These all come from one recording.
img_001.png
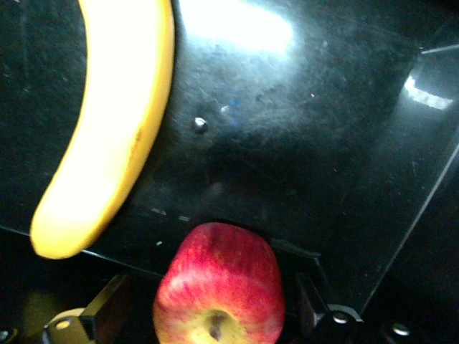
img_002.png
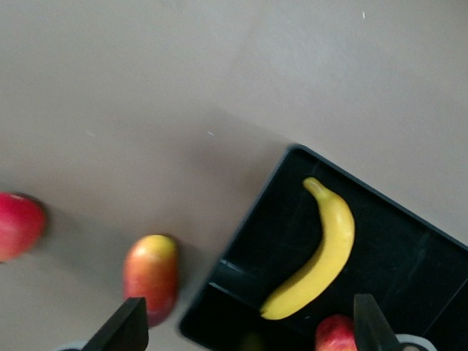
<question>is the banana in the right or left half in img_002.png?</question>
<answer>Right</answer>
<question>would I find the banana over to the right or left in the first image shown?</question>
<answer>Left</answer>
